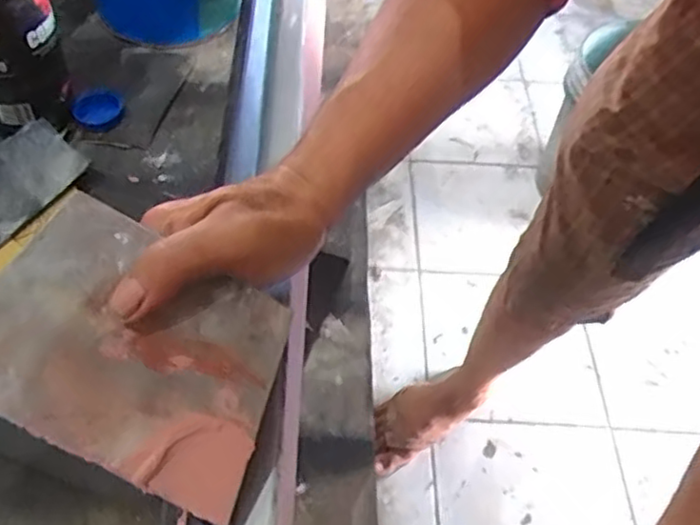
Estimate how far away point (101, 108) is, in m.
0.617
